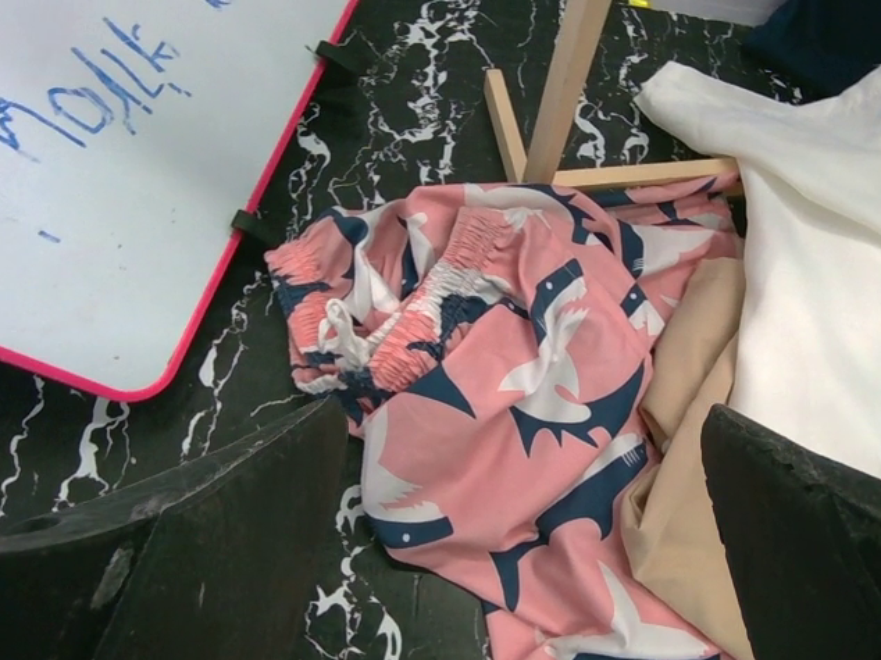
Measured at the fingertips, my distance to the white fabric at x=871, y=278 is 33.9 centimeters.
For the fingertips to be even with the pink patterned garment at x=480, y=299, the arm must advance 16.2 centimeters.
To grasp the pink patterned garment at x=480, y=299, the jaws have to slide left.
